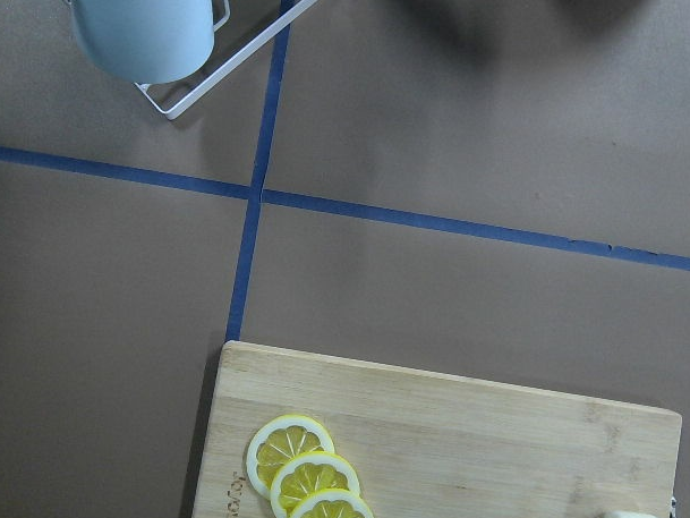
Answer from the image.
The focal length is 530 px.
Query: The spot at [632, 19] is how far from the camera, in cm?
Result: about 40.1cm
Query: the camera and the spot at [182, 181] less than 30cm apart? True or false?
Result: false
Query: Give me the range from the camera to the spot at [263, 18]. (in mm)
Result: about 384mm
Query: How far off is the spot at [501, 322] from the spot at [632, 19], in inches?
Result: about 10.0in
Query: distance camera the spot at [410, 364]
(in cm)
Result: about 37.9cm
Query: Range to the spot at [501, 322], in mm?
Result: about 384mm
